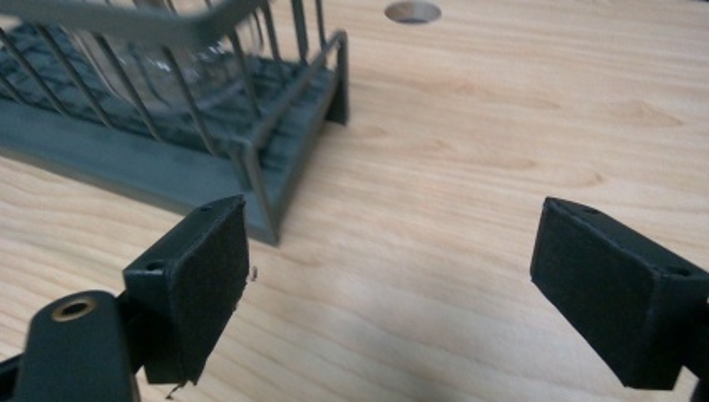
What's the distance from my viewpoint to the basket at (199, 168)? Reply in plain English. It's roughly 6.9 inches from the lens.
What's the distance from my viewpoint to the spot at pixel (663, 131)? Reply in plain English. It's roughly 8.2 inches from the lens.
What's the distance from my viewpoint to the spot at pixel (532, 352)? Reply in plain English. It's roughly 5.3 inches from the lens.
